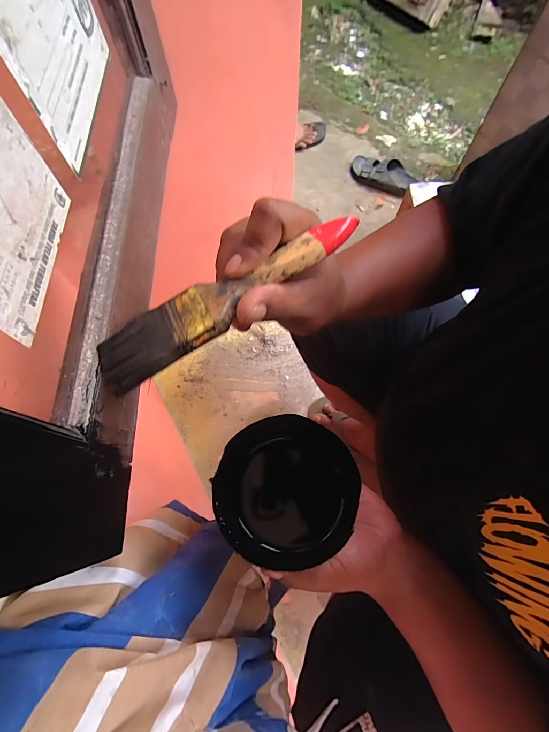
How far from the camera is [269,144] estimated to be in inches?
20.94

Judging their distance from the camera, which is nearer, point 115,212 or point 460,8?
point 115,212

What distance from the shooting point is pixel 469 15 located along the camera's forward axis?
4.386 feet

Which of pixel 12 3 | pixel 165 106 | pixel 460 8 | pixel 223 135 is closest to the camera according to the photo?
pixel 12 3

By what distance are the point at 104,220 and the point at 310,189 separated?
1.09m

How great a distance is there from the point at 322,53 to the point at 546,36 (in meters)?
1.08

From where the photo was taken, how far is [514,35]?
52.09 inches

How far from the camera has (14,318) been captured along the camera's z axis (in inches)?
6.02

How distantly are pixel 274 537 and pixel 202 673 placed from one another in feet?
0.33

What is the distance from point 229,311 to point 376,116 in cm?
149.2

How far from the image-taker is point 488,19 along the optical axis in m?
1.33

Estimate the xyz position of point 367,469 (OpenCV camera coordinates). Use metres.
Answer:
(0.212, 0.235, 0.781)

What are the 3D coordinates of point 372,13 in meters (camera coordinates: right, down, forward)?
(0.411, -1.481, 1.441)

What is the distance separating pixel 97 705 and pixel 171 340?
187 mm

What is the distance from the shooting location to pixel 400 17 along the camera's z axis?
55.68 inches

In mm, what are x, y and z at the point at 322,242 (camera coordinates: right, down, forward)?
(29, -75, 208)

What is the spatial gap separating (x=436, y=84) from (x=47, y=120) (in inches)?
65.87

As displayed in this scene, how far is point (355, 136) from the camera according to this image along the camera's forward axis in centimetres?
124.4

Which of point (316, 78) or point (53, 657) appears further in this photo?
point (316, 78)

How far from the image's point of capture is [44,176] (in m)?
0.18

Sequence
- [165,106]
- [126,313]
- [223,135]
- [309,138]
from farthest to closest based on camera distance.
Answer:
[309,138], [223,135], [165,106], [126,313]

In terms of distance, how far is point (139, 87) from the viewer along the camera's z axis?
0.30 m

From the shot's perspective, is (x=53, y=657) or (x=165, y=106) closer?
(x=53, y=657)
